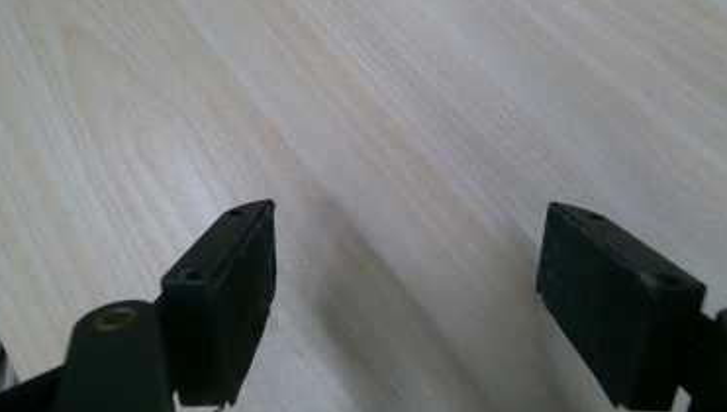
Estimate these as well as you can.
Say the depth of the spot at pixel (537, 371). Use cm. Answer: 10.9 cm.
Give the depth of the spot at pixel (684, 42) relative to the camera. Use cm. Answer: 11.8 cm.
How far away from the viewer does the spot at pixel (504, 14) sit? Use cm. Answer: 12.7 cm.
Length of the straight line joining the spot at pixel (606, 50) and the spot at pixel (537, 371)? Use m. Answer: 0.092 m.
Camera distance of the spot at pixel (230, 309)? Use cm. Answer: 7.1 cm.
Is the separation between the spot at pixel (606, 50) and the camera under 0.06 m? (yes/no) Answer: No.
